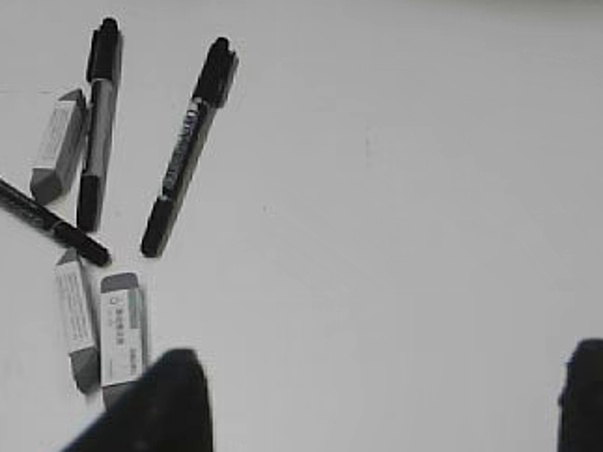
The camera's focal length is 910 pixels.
### Any idea how far pixel <260, 114> is from the pens at <182, 150> (centimetres)? A rough figure will do.
4

### Any idea how far pixel <499, 88> is from pixel <310, 107> (centimetres)? A rough figure will do.
9

### Any idea how far pixel <163, 32> is from pixel <193, 400> (centimetres)? A rough figure will do.
40

### Any idea how far pixel <249, 301> is from pixel <56, 385> (centimetres)? A rough figure will do.
8

### Does pixel <193, 400> appear closer to the camera than pixel <249, 301> in this picture? Answer yes or no.
Yes

